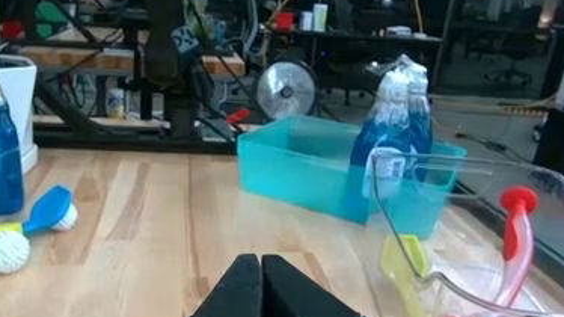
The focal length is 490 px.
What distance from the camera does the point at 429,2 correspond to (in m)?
4.25

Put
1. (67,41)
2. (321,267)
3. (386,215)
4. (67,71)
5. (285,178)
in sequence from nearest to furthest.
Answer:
(321,267)
(386,215)
(285,178)
(67,71)
(67,41)

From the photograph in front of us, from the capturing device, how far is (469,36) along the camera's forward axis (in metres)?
4.46

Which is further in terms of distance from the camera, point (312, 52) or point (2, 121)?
point (312, 52)

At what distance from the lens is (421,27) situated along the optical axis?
429.4cm

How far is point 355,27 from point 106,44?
283.0 cm

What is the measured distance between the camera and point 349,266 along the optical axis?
0.47m

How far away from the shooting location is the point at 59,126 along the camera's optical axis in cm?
74.7

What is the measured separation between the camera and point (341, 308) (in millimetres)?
79

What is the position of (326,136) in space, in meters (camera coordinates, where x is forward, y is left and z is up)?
(0.722, -0.061, 0.030)

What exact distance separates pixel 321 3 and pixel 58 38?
103.59 inches

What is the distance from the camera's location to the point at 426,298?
0.40 metres

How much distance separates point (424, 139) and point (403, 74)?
0.08 m

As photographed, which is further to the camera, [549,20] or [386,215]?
[549,20]

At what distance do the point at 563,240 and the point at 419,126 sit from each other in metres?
0.19

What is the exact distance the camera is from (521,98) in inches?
180.99

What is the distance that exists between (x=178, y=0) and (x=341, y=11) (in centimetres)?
367.4

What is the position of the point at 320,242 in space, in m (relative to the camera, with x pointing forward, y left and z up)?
(0.512, -0.039, -0.087)

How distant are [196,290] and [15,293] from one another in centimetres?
14.5

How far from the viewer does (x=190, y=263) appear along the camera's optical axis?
17.28 inches

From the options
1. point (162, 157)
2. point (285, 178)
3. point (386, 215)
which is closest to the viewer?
point (386, 215)

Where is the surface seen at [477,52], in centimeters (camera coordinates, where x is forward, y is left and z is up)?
(449.7, -165.0, 89.6)

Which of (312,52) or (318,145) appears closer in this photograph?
(318,145)
